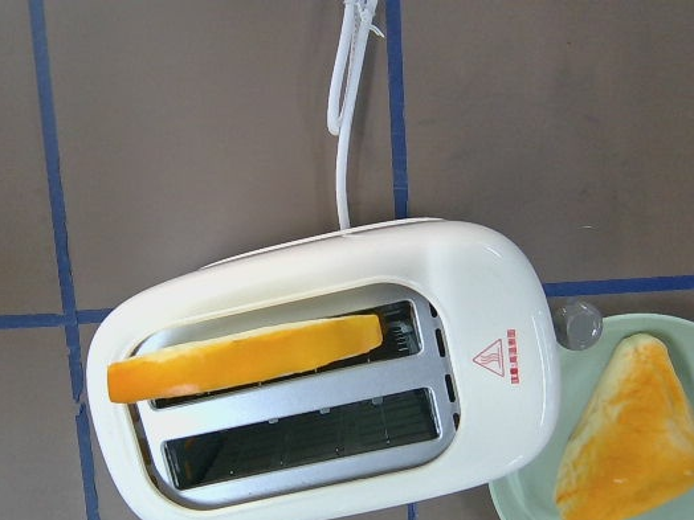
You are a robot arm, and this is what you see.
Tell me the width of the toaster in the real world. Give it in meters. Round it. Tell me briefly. The physical width of the toaster comes out to 0.13 metres.
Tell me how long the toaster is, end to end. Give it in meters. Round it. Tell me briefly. The longest side of the toaster is approximately 0.22 metres.
